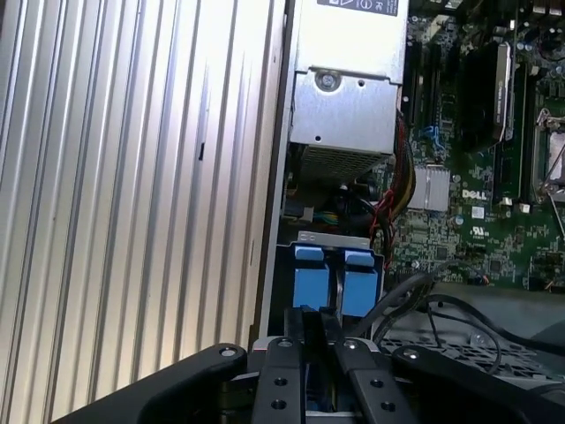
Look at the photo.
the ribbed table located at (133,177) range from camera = 0.354 m
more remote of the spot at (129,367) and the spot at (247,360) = the spot at (129,367)
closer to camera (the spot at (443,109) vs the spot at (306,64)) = the spot at (306,64)
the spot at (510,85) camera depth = 0.294 m
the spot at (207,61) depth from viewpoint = 0.372 m
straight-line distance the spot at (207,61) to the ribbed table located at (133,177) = 0.146 m
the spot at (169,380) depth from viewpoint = 0.090 m
